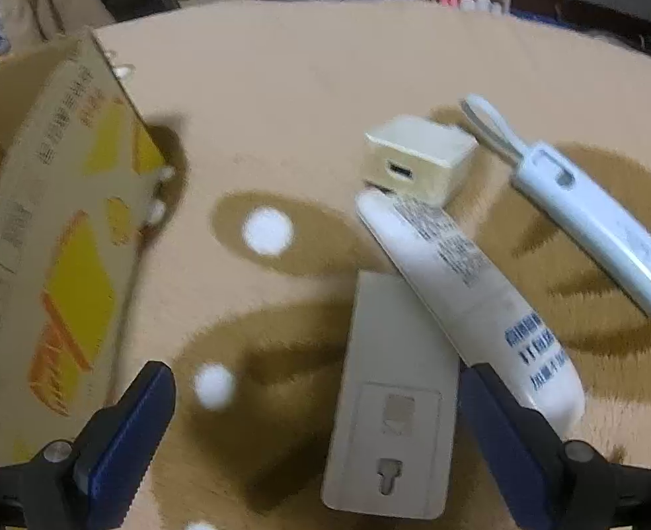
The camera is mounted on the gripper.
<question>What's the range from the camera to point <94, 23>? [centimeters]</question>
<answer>83.8 cm</answer>
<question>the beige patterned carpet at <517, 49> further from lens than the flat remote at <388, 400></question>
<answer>yes</answer>
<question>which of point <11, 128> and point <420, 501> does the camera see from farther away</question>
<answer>point <11, 128></answer>
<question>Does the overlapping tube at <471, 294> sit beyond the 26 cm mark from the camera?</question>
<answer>no</answer>
